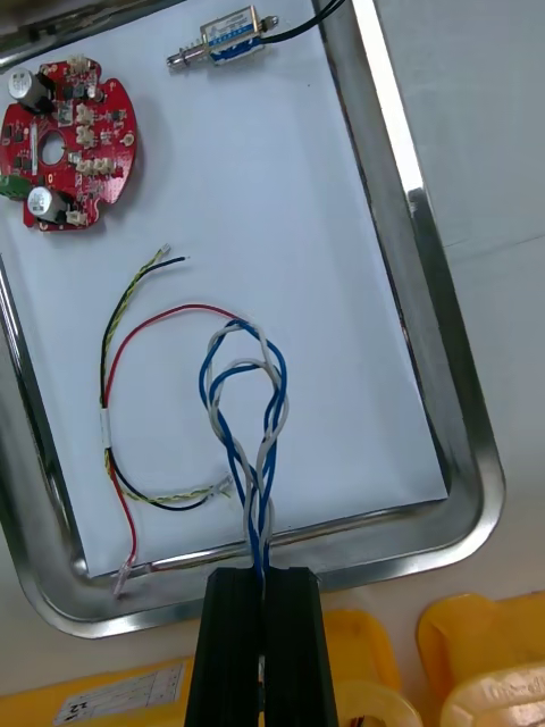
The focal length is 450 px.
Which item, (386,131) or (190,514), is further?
(190,514)

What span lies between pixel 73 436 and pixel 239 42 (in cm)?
23.0

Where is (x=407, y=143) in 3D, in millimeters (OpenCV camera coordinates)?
(67, -102, 207)

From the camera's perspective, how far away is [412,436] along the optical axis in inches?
9.53

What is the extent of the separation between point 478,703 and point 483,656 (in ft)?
0.101

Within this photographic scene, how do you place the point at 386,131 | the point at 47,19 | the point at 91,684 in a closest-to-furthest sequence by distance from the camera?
the point at 386,131
the point at 47,19
the point at 91,684

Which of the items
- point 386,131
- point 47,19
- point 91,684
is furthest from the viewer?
point 91,684

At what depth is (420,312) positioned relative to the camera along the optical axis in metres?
0.221

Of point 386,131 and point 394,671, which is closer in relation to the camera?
point 386,131

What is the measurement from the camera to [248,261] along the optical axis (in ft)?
0.804

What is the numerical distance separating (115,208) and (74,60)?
0.253 feet

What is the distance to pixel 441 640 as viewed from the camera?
24.0cm

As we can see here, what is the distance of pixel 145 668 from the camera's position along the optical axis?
0.269m

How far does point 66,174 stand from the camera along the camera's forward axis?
0.790 ft

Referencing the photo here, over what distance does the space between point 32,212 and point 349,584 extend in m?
0.251

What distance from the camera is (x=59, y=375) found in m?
0.262

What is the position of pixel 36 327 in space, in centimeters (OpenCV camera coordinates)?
(-13.2, -2.1, 26.1)

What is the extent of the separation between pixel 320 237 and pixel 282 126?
0.206 feet

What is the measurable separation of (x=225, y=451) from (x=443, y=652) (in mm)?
159

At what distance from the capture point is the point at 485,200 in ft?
0.766

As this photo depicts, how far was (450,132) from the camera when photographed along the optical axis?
23.2 cm

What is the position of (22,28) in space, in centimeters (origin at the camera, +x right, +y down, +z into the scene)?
(-12.9, -17.9, 23.8)
